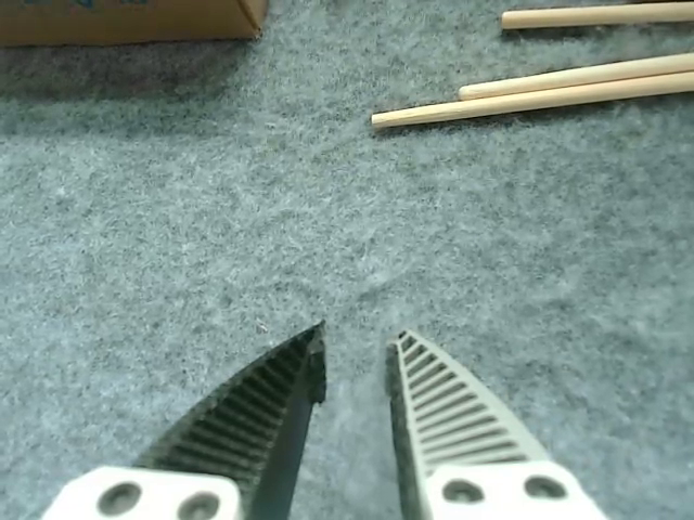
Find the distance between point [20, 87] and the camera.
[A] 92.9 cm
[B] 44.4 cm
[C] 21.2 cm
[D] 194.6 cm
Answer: C
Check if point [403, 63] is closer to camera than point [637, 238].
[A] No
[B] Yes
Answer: A
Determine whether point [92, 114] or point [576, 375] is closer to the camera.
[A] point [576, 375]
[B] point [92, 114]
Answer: A
